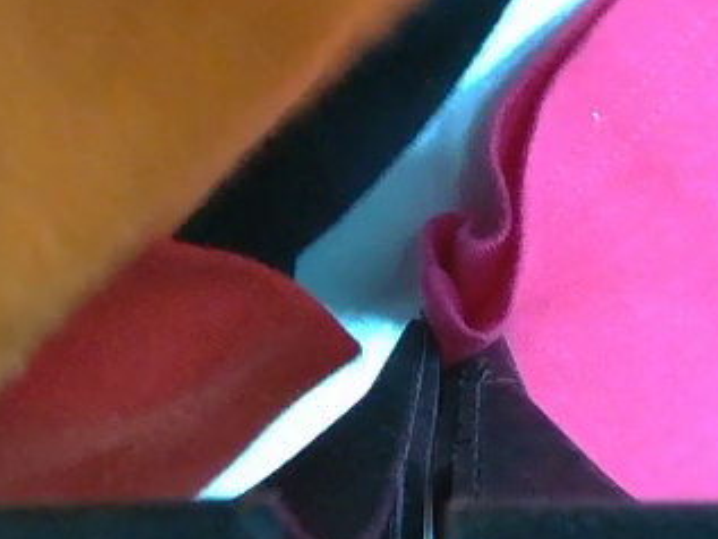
The distance between the lens and the surface at (338,379) is 0.152 metres.
The image puts the surface at (592,467) at a depth of 0.085 metres.
Along the camera's viewing axis, the surface at (89,69) is 0.117 metres out.
The surface at (35,180) lies at roughly 0.121 metres from the camera.
